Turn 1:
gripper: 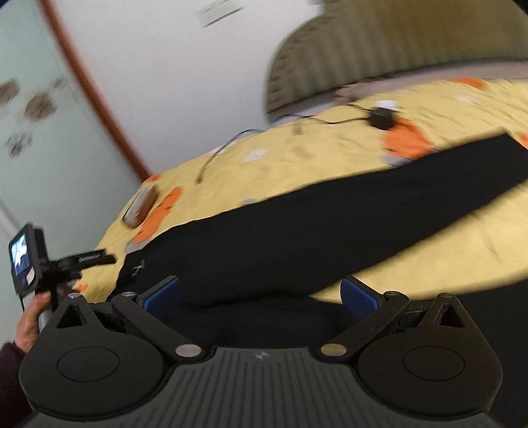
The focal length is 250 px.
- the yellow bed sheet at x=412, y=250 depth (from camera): 23.5 cm
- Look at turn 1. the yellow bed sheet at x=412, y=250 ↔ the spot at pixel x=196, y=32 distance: 112.7 cm
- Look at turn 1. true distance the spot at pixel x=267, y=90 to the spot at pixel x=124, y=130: 80.1 cm
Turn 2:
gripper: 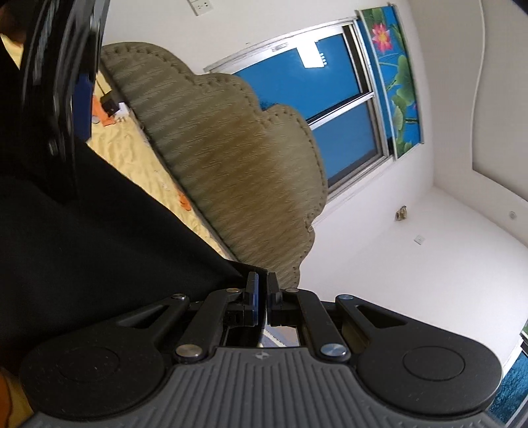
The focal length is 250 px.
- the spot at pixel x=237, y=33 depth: 96.9 cm
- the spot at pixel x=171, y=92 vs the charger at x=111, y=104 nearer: The charger at x=111, y=104
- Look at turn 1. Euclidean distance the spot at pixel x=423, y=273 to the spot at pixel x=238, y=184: 39.5 cm
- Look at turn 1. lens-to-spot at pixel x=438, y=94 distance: 46.8 cm
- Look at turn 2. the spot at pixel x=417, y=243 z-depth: 197.0 cm
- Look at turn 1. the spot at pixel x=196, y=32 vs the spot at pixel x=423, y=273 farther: The spot at pixel x=196, y=32
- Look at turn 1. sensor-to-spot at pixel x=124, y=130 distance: 113.9 cm
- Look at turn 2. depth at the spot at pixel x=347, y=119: 152.9 cm
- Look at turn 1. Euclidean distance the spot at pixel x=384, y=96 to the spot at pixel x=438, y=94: 16.4 cm
